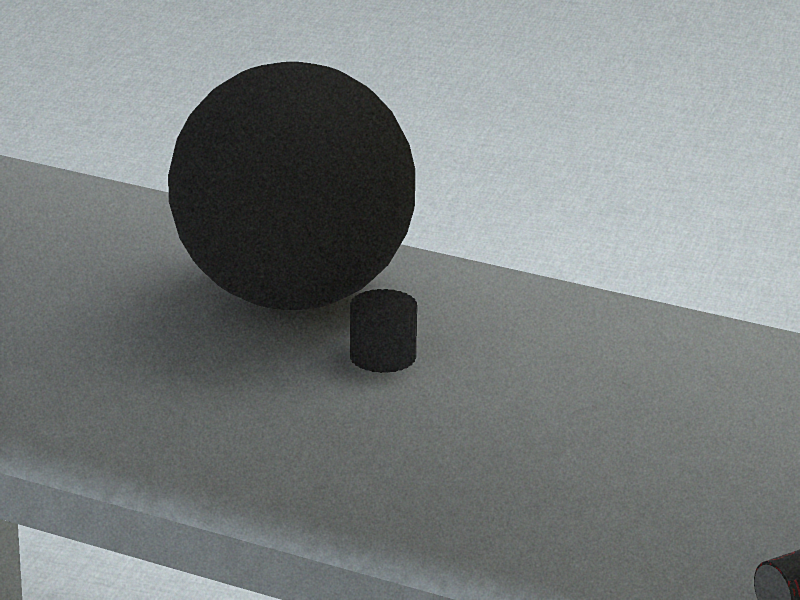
est. distance the ball at [292, 185] to the cap at [383, 330]: 0.04m
the ball_width: 0.07m
camera-to-cap distance: 0.66m
